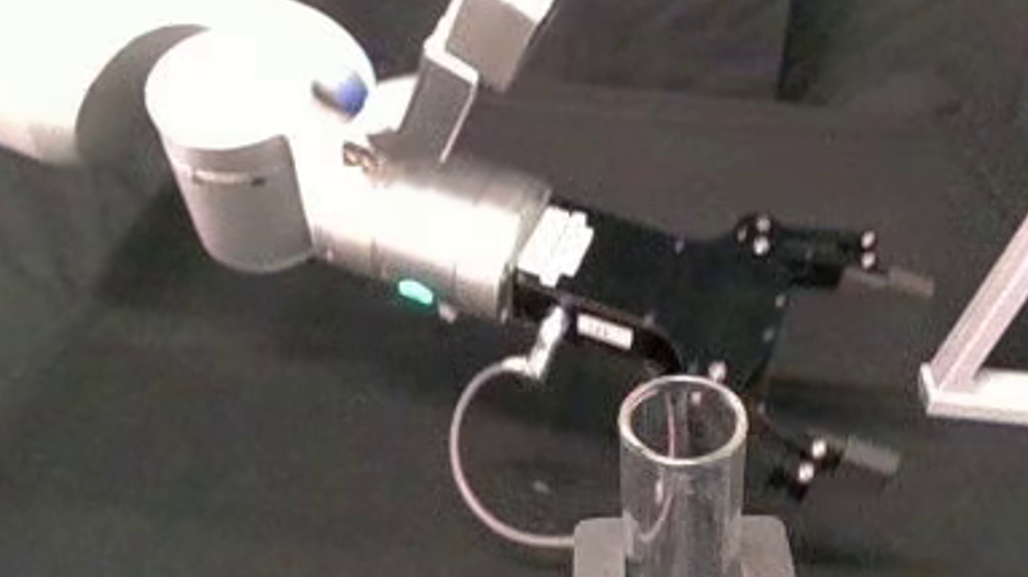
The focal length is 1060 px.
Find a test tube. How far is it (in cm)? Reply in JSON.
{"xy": [683, 422], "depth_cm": 14.4}
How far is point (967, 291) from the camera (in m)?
0.611
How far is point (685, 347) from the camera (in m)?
0.372
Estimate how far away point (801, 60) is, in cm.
82.1
